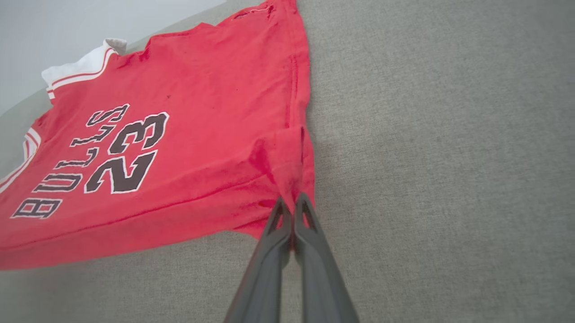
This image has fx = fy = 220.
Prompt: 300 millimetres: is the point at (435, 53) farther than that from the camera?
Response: nope

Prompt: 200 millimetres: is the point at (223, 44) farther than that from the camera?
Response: yep

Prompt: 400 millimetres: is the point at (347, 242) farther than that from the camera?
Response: nope

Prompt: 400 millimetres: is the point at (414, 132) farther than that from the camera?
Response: nope

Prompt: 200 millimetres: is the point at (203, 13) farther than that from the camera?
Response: yep

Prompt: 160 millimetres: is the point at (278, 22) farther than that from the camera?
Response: yep

